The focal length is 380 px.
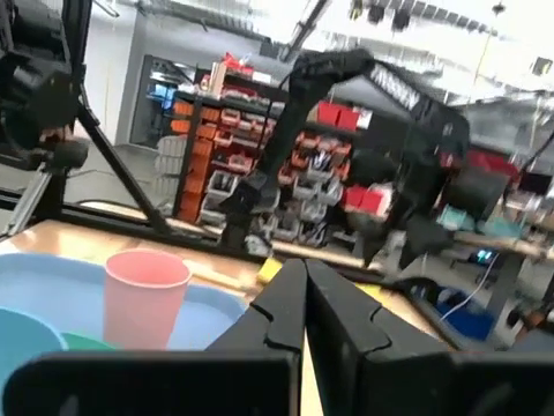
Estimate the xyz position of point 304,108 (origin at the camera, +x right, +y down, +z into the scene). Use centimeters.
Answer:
(4.8, -17.9, 67.2)

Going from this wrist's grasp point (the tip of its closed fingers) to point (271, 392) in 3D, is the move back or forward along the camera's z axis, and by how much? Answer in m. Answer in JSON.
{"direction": "back", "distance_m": 0.076}

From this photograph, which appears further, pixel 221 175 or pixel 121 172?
pixel 221 175

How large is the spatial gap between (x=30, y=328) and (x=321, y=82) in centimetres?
55.1

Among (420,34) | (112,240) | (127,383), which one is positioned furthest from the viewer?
(420,34)

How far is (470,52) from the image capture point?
4292 millimetres

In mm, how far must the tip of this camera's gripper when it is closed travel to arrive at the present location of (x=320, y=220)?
2325

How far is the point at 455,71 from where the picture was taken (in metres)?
4.408

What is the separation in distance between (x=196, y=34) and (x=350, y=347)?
206.06 inches

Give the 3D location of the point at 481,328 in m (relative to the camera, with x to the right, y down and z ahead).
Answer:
(1.537, 0.906, 2.823)

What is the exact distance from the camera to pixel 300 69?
644 mm

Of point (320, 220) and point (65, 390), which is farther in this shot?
point (320, 220)

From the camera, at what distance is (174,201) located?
2.662 m

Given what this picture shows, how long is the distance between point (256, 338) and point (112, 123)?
5256 mm

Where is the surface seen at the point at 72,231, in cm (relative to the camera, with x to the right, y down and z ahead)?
(-38.3, 4.4, 68.0)

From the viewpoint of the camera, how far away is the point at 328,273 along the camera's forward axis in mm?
91

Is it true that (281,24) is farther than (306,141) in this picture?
Yes

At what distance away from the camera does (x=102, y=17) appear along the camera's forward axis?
4.539m

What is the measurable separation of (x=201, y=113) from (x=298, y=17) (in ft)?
8.629

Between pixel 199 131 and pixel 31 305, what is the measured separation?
2267mm

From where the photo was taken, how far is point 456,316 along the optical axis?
278.4cm

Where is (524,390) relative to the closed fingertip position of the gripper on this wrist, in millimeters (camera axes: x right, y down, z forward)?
(16, -2, -75)

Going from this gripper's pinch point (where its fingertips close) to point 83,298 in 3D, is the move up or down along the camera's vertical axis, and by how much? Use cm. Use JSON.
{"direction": "down", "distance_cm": 9.7}

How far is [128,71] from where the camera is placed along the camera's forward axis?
4.655 meters

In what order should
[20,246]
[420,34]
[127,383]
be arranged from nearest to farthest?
[127,383]
[20,246]
[420,34]

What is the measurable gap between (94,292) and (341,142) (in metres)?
2.027

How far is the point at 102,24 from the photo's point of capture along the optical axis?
4.559m
